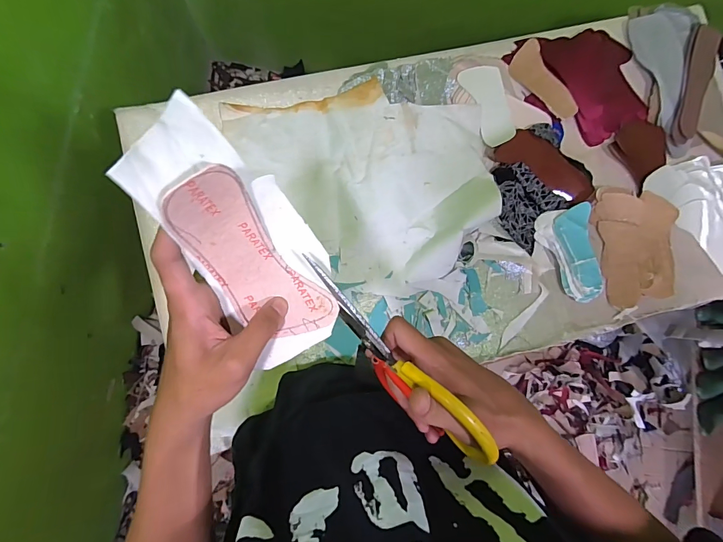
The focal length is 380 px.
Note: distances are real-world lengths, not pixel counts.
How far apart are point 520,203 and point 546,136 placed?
146 millimetres

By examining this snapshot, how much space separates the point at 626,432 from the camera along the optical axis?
1.478m

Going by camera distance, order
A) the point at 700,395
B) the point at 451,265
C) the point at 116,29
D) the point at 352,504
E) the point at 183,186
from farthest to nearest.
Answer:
the point at 700,395, the point at 116,29, the point at 451,265, the point at 352,504, the point at 183,186

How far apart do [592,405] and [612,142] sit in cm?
115.1

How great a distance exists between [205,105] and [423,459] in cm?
66.8

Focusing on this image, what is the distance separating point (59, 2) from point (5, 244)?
451 mm

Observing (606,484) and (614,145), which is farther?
(614,145)

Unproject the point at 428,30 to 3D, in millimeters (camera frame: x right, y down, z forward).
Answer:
(234, -836, 1322)

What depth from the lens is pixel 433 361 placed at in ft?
0.995

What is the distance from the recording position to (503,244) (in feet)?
2.350

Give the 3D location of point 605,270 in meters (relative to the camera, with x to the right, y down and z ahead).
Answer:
(0.477, -0.002, 0.745)

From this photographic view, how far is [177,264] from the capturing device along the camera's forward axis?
0.790ft

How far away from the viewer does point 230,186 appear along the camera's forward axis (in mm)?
231

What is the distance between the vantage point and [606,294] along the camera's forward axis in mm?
739

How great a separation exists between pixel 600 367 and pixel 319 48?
161.8 centimetres

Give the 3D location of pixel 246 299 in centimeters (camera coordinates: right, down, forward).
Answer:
(-8.9, 2.2, 29.5)

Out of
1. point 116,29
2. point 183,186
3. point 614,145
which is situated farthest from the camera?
point 116,29

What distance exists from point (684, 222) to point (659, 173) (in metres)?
0.110

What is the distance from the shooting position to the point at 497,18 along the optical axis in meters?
1.234

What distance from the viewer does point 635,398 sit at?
148.8cm

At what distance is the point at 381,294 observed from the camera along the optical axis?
68.8 centimetres

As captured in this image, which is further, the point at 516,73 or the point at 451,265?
the point at 516,73

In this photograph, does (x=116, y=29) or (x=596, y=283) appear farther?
(x=116, y=29)
